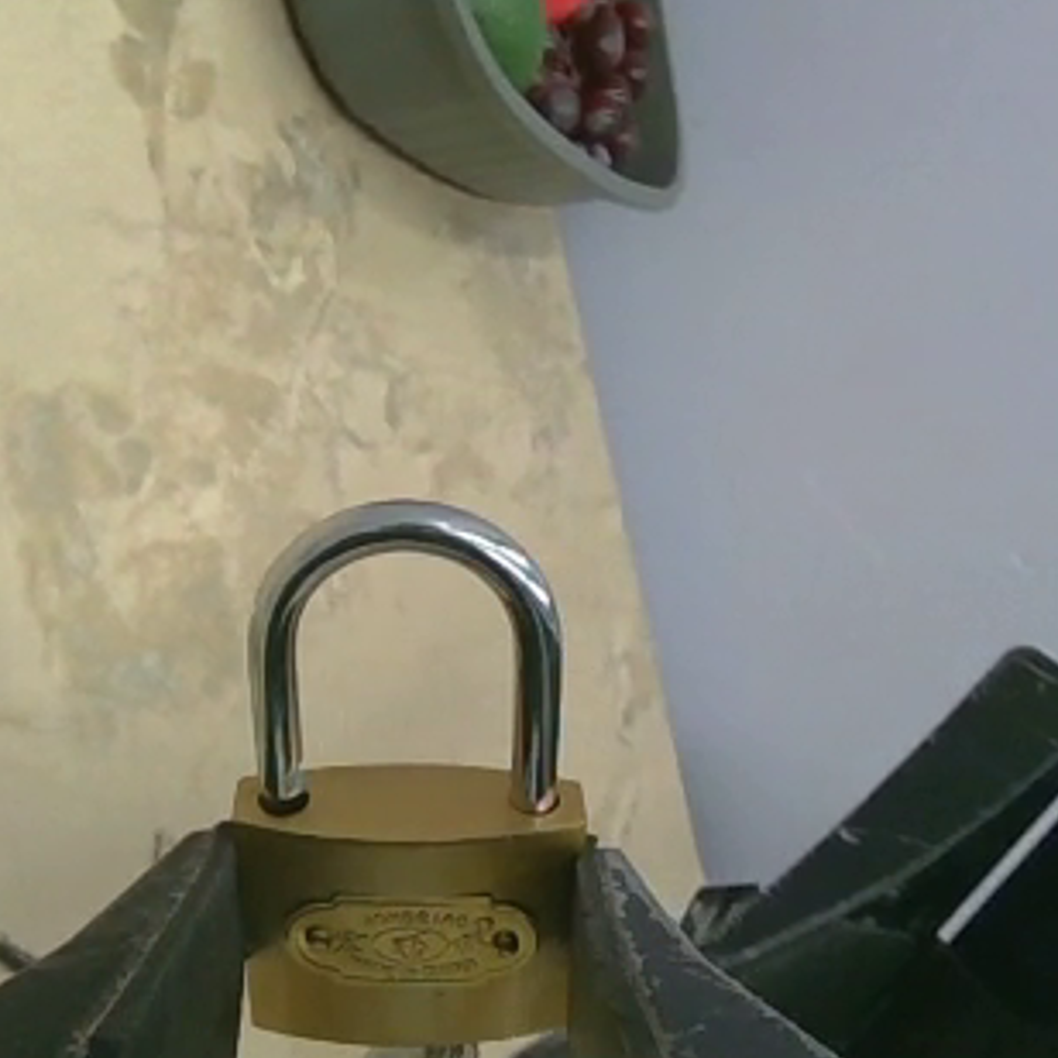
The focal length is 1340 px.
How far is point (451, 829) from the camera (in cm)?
13.7
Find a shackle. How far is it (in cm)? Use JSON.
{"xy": [400, 523], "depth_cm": 12.4}
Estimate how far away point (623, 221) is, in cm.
66.4
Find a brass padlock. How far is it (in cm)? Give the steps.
Location: (407, 884)
Edge pixels: (255, 774), (554, 774)
Span in the image = 554 - 255 = 299 px
True span ≈ 3.0 cm
Distance from the camera = focal length × true span / span in the image = 1340 × 3.0 / 299 = 13.4 cm
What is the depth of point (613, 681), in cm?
60.8
